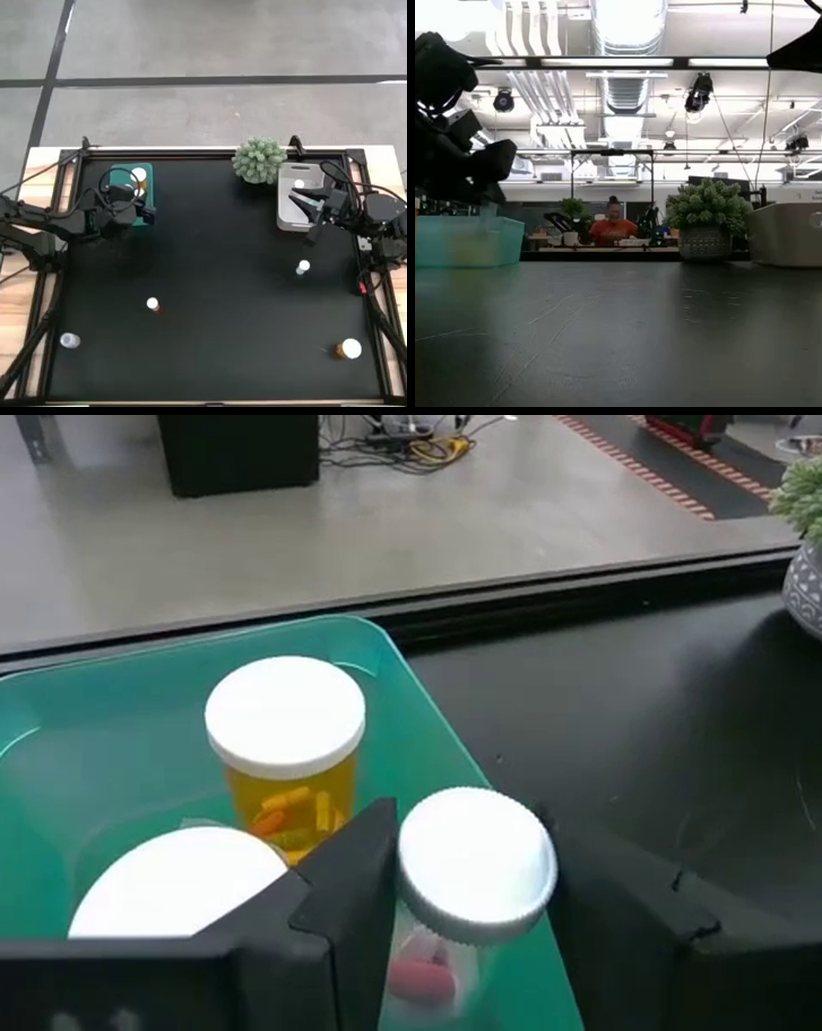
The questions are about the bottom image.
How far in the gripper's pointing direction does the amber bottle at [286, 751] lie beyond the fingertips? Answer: Roughly 4.1 cm.
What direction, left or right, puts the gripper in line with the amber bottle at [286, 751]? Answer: Left.
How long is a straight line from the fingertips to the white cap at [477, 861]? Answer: Roughly 2.1 cm.
